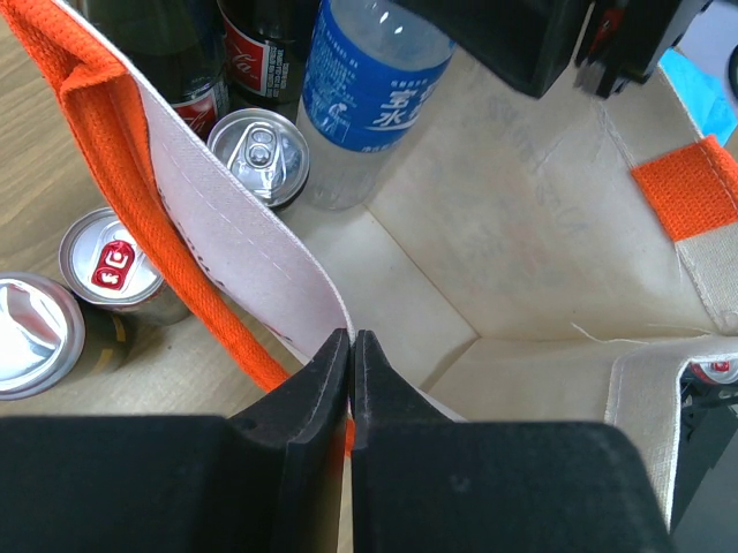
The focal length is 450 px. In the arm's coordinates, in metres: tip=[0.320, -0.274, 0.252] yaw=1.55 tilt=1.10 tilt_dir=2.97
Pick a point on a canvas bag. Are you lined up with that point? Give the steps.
Canvas bag: at (509, 225)
Where the gripper would land if lowered vertically: (289, 361)
Offset right in the image ~ 0.124 m
Offset up in the image ~ 0.081 m
Image right, in the arm's axes = (cos(yaw), sin(yaw)) = (cos(1.55), sin(1.55)) = (0.021, 1.000)
Image up, in the arm's axes = (-sin(yaw), cos(yaw)) = (-1.000, 0.021)
Move = offset right * image right + offset up * image up = 0.124 * (0.021, 1.000) + 0.081 * (-1.000, 0.021) = (-0.078, 0.126) m
Target = tip + move = (0.320, -0.274) + (-0.078, 0.126) = (0.242, -0.148) m
Length of the move = sqrt((-0.078)**2 + 0.126**2) = 0.148 m
Lined up (within 0.02 m)? 0.148 >= 0.02, so no
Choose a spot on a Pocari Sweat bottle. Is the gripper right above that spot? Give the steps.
Pocari Sweat bottle: at (377, 60)
Where the gripper would land if lowered vertically: (289, 361)
Offset right in the image ~ 0.012 m
Offset up in the image ~ 0.113 m
Image right, in the arm's axes = (cos(yaw), sin(yaw)) = (cos(1.55), sin(1.55)) = (0.021, 1.000)
Image up, in the arm's axes = (-sin(yaw), cos(yaw)) = (-1.000, 0.021)
Move = offset right * image right + offset up * image up = 0.012 * (0.021, 1.000) + 0.113 * (-1.000, 0.021) = (-0.113, 0.014) m
Target = tip + move = (0.320, -0.274) + (-0.113, 0.014) = (0.207, -0.260) m
Length of the move = sqrt((-0.113)**2 + 0.014**2) = 0.114 m
Lined up (within 0.02 m)? 0.114 >= 0.02, so no
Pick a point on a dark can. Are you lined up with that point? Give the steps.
Dark can: at (58, 339)
Where the gripper would land if lowered vertically: (289, 361)
Offset right in the image ~ -0.116 m
Offset up in the image ~ 0.005 m
Image right, in the arm's axes = (cos(yaw), sin(yaw)) = (cos(1.55), sin(1.55)) = (0.021, 1.000)
Image up, in the arm's axes = (-sin(yaw), cos(yaw)) = (-1.000, 0.021)
Move = offset right * image right + offset up * image up = -0.116 * (0.021, 1.000) + 0.005 * (-1.000, 0.021) = (-0.007, -0.116) m
Target = tip + move = (0.320, -0.274) + (-0.007, -0.116) = (0.313, -0.390) m
Length of the move = sqrt((-0.007)**2 + (-0.116)**2) = 0.116 m
Lined up (within 0.02 m)? 0.116 >= 0.02, so no
